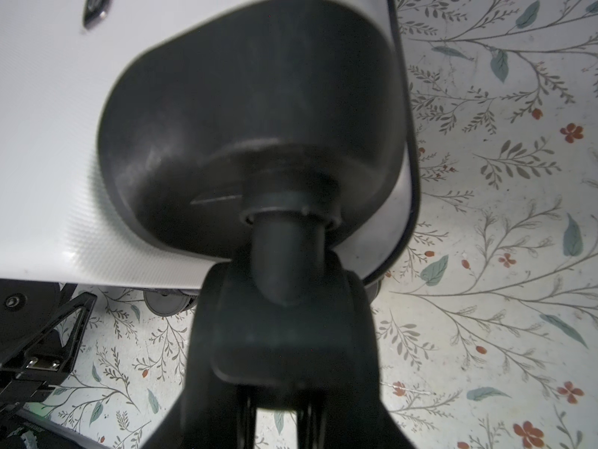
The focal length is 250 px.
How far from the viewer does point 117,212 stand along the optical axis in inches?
2.52

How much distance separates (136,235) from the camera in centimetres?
6.9

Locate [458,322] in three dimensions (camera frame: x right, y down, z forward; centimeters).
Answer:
(14.8, 8.6, 25.0)

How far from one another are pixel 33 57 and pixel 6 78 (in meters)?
0.016

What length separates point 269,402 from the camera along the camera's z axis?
2.57 inches

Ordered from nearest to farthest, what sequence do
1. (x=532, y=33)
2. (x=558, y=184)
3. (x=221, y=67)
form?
(x=221, y=67), (x=558, y=184), (x=532, y=33)

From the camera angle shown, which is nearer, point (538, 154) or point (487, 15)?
point (538, 154)

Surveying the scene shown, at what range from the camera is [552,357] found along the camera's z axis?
0.231 metres

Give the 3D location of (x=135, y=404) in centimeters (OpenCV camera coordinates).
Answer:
(-21.6, 22.3, 32.1)

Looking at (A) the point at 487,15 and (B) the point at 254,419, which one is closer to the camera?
(B) the point at 254,419

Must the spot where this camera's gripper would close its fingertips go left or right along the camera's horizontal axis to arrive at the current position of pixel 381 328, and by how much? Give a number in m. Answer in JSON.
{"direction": "right", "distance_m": 0.090}

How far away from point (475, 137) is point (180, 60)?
0.302 m

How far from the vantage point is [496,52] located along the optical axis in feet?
0.904

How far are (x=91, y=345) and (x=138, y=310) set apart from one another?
0.321ft

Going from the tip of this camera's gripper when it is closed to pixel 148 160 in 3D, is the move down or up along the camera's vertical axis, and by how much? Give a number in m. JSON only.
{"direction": "up", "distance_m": 0.063}

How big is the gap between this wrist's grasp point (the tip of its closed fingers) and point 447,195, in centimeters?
24.6

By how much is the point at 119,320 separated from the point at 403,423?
37.4 centimetres

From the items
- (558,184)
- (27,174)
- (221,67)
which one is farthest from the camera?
(558,184)

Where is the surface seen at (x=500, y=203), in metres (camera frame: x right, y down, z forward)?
(0.191, -0.019, 0.256)

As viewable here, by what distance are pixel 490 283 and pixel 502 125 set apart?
146mm

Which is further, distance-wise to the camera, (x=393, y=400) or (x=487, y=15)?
(x=487, y=15)

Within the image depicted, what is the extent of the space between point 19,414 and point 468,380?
62.4 cm

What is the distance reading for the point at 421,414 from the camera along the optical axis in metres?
0.246

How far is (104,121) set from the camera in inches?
2.35

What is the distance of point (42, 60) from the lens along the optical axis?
8.3 centimetres

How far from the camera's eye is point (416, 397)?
24.9cm

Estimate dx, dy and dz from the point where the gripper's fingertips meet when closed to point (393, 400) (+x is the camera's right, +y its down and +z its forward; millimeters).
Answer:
(98, 110, 158)
